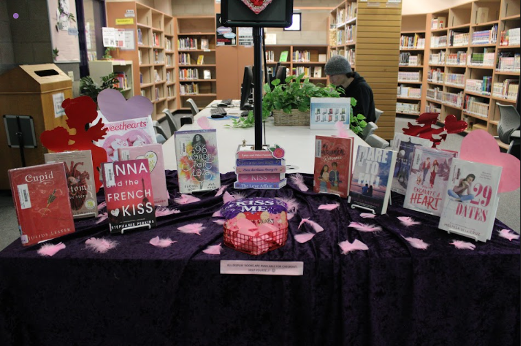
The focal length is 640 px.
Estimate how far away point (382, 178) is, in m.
1.933
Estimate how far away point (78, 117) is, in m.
1.966
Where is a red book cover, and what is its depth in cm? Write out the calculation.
Pixel: (41, 202)
Edge pixels: (37, 165), (46, 239)
Apparent span = √((46 - 37)² + (239 - 165)²) = 75 px
Real span ≈ 20.7 cm
Distance = focal length × real span / apparent span = 640 × 20.7 / 75 = 176.6 cm
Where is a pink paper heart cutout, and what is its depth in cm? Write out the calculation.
Pixel: (123, 106)
Edge pixels: (97, 102), (152, 110)
Apparent span = √((152 - 97)² + (110 - 102)²) = 56 px
Real span ≈ 18.6 cm
Distance = focal length × real span / apparent span = 640 × 18.6 / 56 = 212.6 cm
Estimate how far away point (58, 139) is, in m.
1.936
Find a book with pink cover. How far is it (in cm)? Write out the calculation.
Pixel: (154, 168)
Edge pixels: (139, 147), (168, 204)
Apparent span = √((168 - 139)² + (204 - 147)²) = 64 px
Real span ≈ 20.1 cm
Distance = focal length × real span / apparent span = 640 × 20.1 / 64 = 201.0 cm
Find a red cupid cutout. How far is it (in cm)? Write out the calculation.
Pixel: (82, 135)
Edge pixels: (68, 99), (97, 190)
Apparent span = √((97 - 68)² + (190 - 99)²) = 96 px
Real span ≈ 29.2 cm
Distance = focal length × real span / apparent span = 640 × 29.2 / 96 = 194.7 cm
